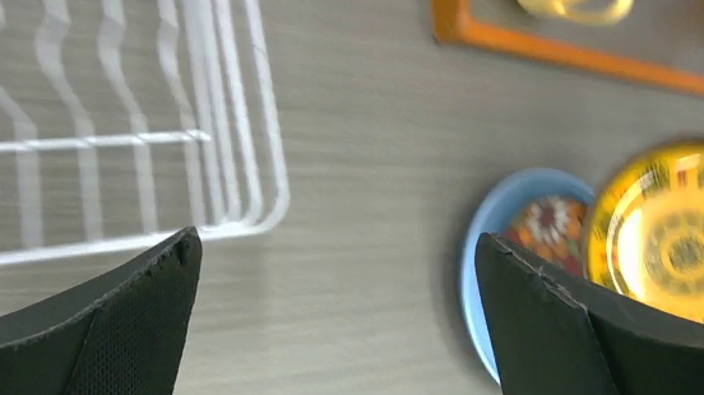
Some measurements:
**Question:** If this photo were printed on thin paper, held up to a light and viewed from the back, on which side would the dish rack at x=111, y=106 be: right or left?
**Answer:** Right.

**Question:** If this photo were flipped vertically, which side would the dish rack at x=111, y=106 be on, right or left?
**Answer:** Left.

**Question:** If you stood behind the camera looking the way it points, which hand would be on the side of the amber-yellow plate at x=675, y=223: right or left?
**Answer:** Right.

